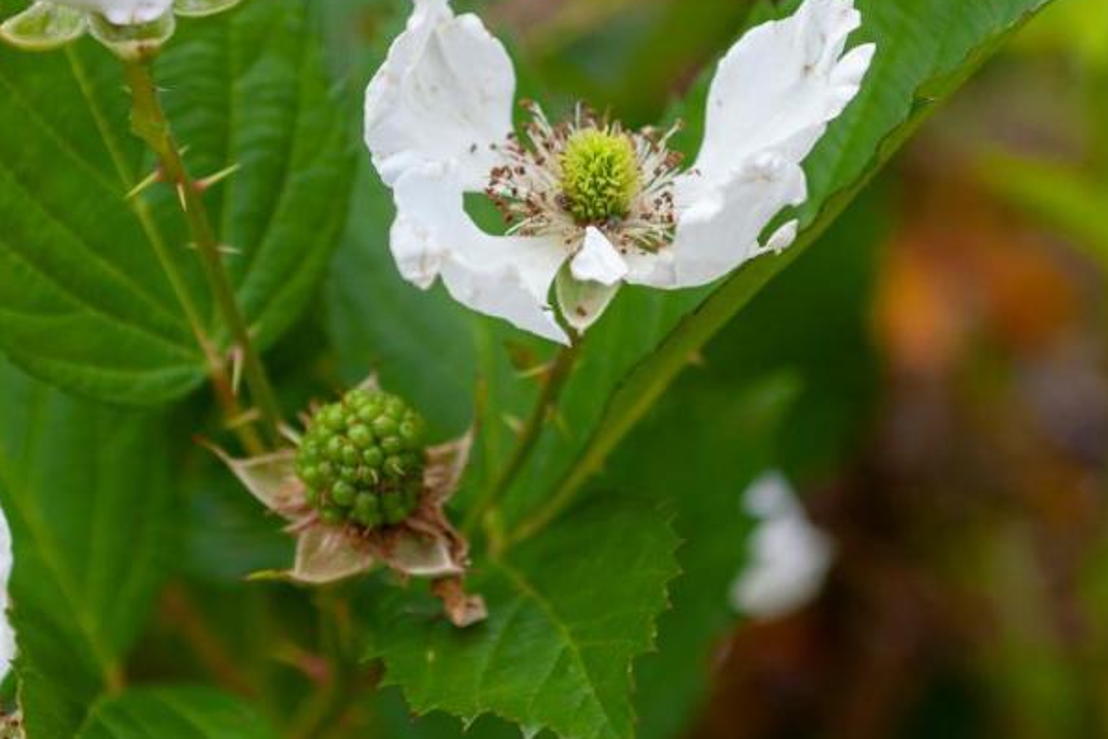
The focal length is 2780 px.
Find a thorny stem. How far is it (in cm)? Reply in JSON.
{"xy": [206, 255], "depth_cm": 20.3}
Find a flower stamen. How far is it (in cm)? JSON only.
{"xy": [587, 182], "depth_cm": 21.1}
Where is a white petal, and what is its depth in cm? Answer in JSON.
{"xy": [760, 140], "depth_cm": 20.0}
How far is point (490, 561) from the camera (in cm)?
21.1
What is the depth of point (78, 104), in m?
0.211
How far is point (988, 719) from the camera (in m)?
0.366
